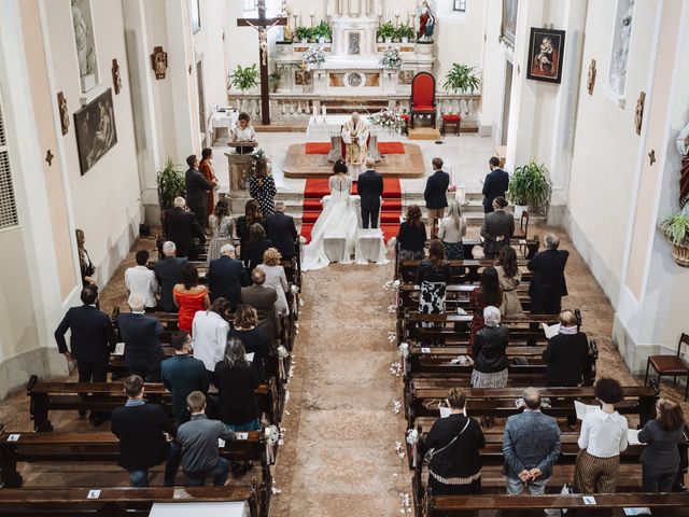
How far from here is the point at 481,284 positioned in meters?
8.17

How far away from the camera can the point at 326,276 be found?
493 inches

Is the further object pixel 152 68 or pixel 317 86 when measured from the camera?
pixel 317 86

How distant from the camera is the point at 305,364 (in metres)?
9.97

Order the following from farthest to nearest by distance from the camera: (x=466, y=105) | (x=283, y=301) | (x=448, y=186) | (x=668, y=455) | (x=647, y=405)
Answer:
(x=466, y=105) → (x=448, y=186) → (x=283, y=301) → (x=647, y=405) → (x=668, y=455)

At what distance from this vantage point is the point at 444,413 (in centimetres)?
676

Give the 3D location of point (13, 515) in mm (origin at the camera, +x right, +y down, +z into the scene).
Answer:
(-2652, 2057, 6426)

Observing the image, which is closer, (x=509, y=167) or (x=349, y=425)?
(x=349, y=425)

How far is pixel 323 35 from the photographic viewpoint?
22328 millimetres

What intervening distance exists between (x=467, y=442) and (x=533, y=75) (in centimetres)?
1005

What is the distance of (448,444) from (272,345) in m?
3.18

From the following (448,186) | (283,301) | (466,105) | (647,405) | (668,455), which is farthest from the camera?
(466,105)

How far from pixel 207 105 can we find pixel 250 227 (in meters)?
10.4

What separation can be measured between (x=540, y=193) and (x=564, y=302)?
3408 mm

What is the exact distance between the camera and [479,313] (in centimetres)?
810

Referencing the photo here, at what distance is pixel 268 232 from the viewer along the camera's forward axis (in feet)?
35.9

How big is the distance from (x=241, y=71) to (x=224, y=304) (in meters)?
14.7

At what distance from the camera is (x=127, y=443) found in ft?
20.9

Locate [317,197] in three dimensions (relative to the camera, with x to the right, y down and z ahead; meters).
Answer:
(-0.53, -1.17, 15.46)

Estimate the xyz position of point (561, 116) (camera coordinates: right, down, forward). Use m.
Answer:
(3.85, -2.51, 14.23)

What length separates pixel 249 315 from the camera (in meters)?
7.39

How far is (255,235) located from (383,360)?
2225 millimetres

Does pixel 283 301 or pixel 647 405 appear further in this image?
pixel 283 301
